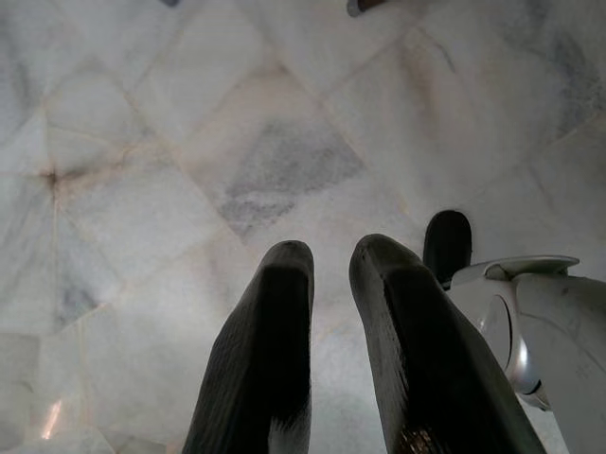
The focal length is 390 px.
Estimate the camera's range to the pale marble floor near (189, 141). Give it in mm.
706

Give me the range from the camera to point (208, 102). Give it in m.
0.696

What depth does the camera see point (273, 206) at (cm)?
68.1

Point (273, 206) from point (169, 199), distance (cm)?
20.1

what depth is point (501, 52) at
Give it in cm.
61.0

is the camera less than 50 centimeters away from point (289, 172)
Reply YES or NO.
NO

